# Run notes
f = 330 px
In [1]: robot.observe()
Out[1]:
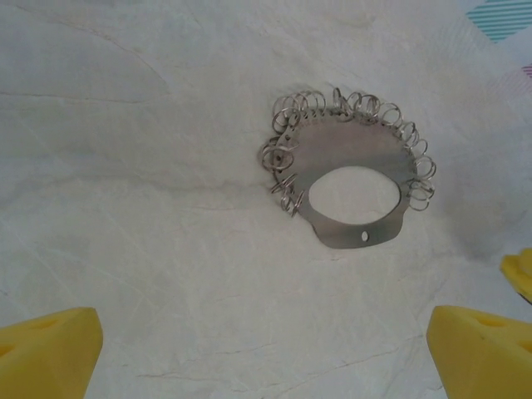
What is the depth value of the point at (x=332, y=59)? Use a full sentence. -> The point at (x=332, y=59) has a depth from the camera of 0.292m.
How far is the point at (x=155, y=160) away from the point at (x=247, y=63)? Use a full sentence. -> The distance of the point at (x=155, y=160) from the point at (x=247, y=63) is about 0.105m.
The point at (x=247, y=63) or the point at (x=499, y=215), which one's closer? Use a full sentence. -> Looking at the point at (x=499, y=215) and the point at (x=247, y=63), what sits nearer the lens is the point at (x=247, y=63).
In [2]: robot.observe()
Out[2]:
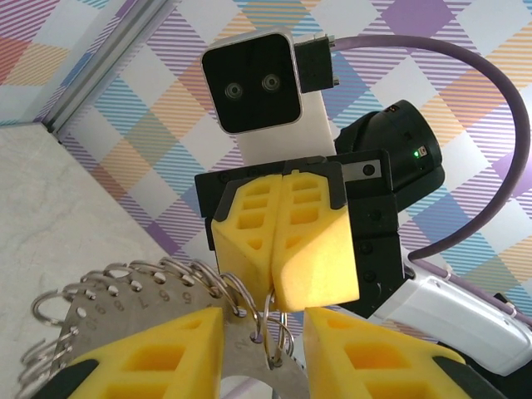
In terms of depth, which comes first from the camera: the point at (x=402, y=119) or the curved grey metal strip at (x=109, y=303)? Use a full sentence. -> Of the point at (x=402, y=119) and the curved grey metal strip at (x=109, y=303), nearest the camera position is the curved grey metal strip at (x=109, y=303).
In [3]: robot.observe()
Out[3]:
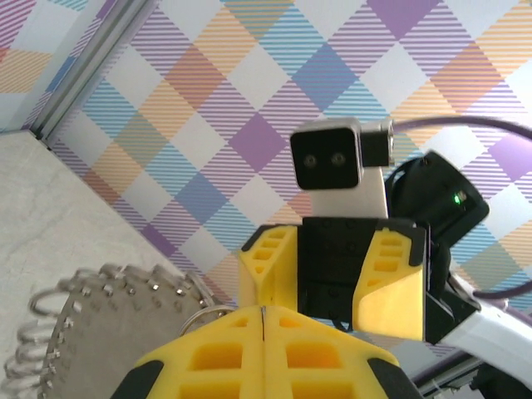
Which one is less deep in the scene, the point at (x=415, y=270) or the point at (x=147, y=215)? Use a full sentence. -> Of the point at (x=415, y=270) and the point at (x=147, y=215), the camera is closer to the point at (x=415, y=270).
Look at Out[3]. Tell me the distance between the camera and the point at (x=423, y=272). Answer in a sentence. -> The distance from the camera to the point at (x=423, y=272) comes out to 0.148m.
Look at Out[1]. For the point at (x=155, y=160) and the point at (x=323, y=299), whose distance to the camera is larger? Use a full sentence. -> Comparing the point at (x=155, y=160) with the point at (x=323, y=299), the object at greater depth is the point at (x=323, y=299).
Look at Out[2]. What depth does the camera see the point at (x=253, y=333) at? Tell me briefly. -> The point at (x=253, y=333) lies at roughly 0.097m from the camera.
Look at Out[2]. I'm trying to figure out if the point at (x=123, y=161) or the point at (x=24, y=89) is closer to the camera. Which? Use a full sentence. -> Depth-wise, of the point at (x=123, y=161) and the point at (x=24, y=89), the nearer is the point at (x=24, y=89).
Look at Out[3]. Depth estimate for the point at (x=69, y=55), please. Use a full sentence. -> The range from the camera to the point at (x=69, y=55) is 0.590m.
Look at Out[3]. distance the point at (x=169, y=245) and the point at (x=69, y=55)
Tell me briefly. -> The point at (x=169, y=245) and the point at (x=69, y=55) are 0.429m apart.
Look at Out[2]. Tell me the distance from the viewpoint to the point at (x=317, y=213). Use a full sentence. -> From the look of it, the point at (x=317, y=213) is 0.113m from the camera.
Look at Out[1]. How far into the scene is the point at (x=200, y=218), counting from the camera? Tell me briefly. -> From the lens, the point at (x=200, y=218) is about 0.205m away.
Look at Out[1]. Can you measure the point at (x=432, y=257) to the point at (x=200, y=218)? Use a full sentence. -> The segment joining the point at (x=432, y=257) and the point at (x=200, y=218) has a length of 0.246m.
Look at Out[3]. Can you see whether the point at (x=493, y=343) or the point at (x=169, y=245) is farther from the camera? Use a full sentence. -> Between the point at (x=493, y=343) and the point at (x=169, y=245), the greater distance from the camera belongs to the point at (x=169, y=245).
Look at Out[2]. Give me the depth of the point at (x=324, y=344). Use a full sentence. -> The distance from the camera to the point at (x=324, y=344) is 0.069m.
